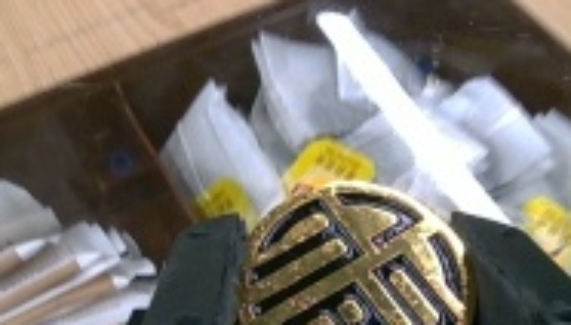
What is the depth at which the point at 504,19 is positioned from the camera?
225mm

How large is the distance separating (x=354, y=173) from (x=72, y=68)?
6.06 inches

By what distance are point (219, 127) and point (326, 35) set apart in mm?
56

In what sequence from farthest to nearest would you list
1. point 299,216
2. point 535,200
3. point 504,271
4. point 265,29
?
point 265,29 > point 535,200 > point 299,216 > point 504,271

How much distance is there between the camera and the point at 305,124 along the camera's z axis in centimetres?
21.5

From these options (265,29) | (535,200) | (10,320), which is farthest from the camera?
(265,29)

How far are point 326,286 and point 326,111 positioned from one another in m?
0.131

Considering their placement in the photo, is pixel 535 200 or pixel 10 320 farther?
pixel 535 200

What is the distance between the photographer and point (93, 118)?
0.211m

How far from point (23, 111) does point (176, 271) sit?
0.134m

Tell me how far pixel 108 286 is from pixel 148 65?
0.070m

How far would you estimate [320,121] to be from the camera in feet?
0.711

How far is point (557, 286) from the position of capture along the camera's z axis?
0.079 meters

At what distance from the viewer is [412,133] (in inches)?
8.16

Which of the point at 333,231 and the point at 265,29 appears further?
the point at 265,29

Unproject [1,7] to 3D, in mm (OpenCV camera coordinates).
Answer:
(-133, -72, 319)

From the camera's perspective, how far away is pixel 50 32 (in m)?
0.308

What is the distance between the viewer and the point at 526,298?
75mm

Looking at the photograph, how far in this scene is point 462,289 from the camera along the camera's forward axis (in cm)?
9.0

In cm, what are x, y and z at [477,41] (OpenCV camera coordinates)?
(6.6, -4.2, 23.5)

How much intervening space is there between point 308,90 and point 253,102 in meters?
0.019

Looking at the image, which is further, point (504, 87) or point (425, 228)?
point (504, 87)

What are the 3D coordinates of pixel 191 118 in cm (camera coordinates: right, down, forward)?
(-3.0, -1.4, 21.7)
